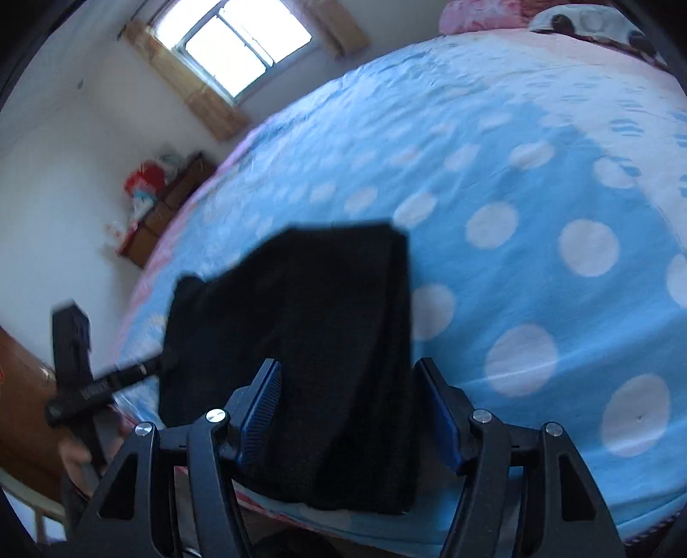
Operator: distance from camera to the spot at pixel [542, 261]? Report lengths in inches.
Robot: 3.6 inches
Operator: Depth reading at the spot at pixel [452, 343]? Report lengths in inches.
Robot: 4.2 inches
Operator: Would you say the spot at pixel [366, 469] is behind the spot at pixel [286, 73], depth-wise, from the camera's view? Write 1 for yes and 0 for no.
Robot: 0
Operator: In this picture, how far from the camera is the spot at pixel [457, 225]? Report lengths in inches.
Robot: 5.4 inches
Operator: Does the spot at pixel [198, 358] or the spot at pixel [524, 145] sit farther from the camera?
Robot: The spot at pixel [198, 358]
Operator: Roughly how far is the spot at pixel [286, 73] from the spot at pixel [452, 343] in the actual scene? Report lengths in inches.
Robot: 95.7 inches
